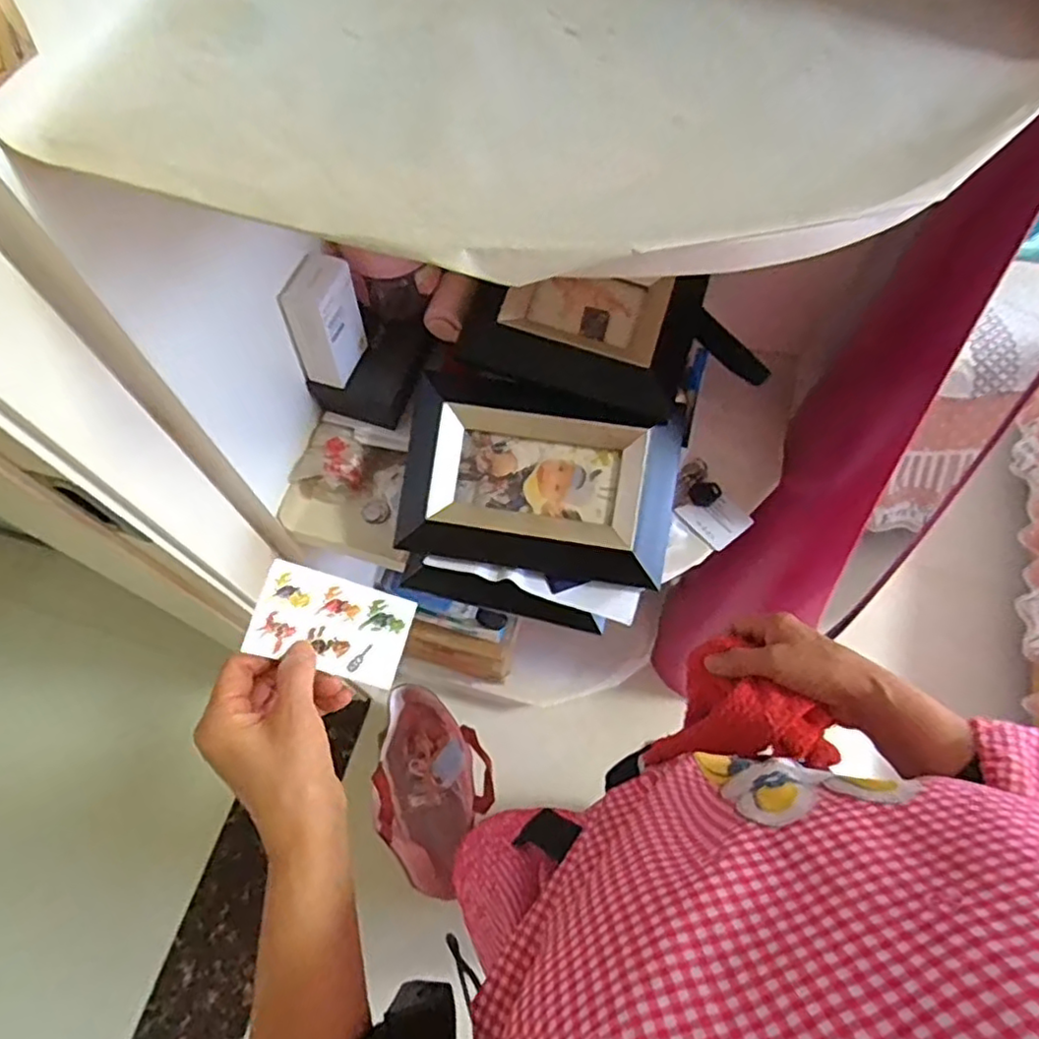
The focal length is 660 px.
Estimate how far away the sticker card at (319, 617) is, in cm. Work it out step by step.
Endpoints: (255, 601), (404, 648)
Physical size ≈ 9.5 cm
Size in the image = √((404 − 255)² + (648 − 601)²) = 156 px
Depth = focal length × physical size ÷ size in the image = 660 × 9.5 ÷ 156 = 40.2 cm
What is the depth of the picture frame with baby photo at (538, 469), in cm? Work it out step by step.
Endpoints: (406, 458), (672, 507)
Physical size ≈ 25.1 cm
Size in the image = √((672 − 406)² + (507 − 458)²) = 270 px
Depth = focal length × physical size ÷ size in the image = 660 × 25.1 ÷ 270 = 61.4 cm
